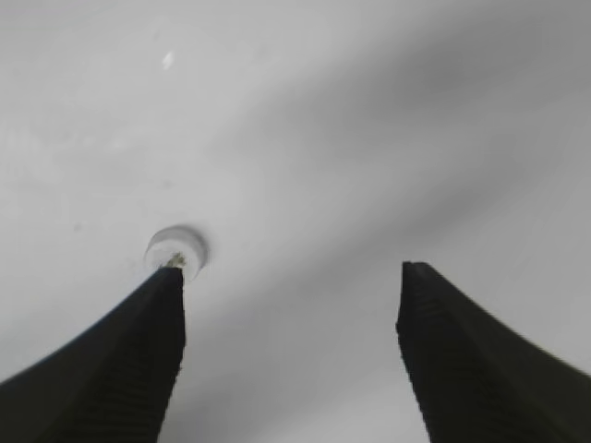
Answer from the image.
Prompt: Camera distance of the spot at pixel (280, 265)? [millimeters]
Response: approx. 233 millimetres

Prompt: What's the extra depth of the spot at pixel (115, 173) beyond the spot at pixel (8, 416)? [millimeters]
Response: approx. 150 millimetres

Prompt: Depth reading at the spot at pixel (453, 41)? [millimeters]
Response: approx. 183 millimetres

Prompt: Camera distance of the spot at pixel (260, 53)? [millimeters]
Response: approx. 185 millimetres

